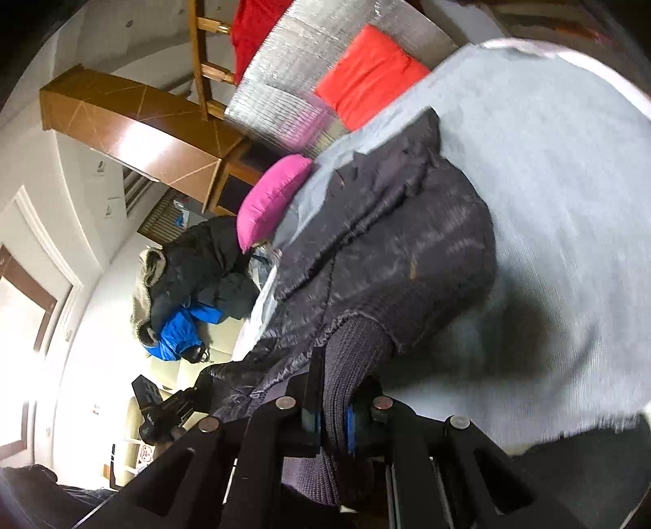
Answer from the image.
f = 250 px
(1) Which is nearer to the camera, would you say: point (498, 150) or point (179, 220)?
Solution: Point (498, 150)
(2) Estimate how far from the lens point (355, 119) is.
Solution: Roughly 76.9 cm
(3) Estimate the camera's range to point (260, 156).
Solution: Roughly 114.6 cm
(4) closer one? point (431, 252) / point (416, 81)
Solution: Point (431, 252)
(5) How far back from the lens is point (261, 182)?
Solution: Roughly 80.5 cm
